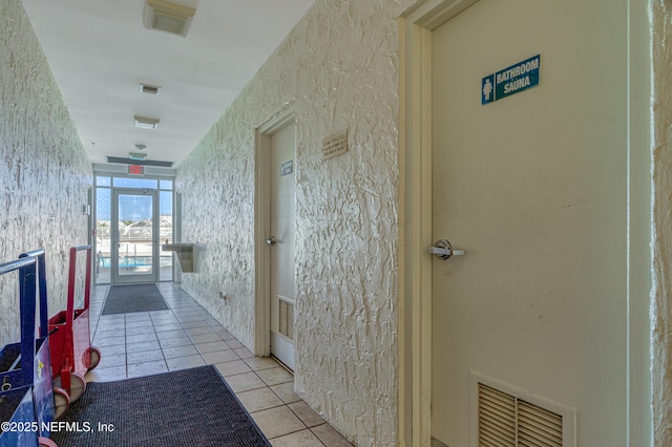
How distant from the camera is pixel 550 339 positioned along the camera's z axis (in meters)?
1.12

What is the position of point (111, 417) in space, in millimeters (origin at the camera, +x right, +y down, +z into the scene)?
(-1328, 1148, 2223)

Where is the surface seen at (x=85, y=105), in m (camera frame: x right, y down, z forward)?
(-2.79, -1.32, 4.18)

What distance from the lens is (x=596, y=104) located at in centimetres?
103

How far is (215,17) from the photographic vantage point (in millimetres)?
2436

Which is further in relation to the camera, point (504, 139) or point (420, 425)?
point (420, 425)

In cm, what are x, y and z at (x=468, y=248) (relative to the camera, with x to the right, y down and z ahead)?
(49, 9, 140)

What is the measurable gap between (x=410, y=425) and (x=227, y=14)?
2.54m

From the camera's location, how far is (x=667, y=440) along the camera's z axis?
0.81 metres

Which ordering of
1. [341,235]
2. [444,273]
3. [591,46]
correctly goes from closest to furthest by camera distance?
[591,46], [444,273], [341,235]

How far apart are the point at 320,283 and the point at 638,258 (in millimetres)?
1627

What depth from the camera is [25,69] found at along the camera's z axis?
8.04ft

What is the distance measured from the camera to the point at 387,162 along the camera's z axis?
65.7 inches

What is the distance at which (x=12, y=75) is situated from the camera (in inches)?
86.2

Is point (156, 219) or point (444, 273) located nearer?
point (444, 273)

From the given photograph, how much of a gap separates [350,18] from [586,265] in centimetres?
162

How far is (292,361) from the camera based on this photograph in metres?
2.93

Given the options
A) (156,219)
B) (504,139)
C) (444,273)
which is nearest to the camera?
(504,139)

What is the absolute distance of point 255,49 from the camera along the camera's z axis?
2.89 m

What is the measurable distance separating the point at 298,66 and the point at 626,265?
7.18ft

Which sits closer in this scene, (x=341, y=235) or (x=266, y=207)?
(x=341, y=235)

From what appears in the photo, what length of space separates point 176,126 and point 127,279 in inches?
175

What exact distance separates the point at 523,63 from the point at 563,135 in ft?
0.96
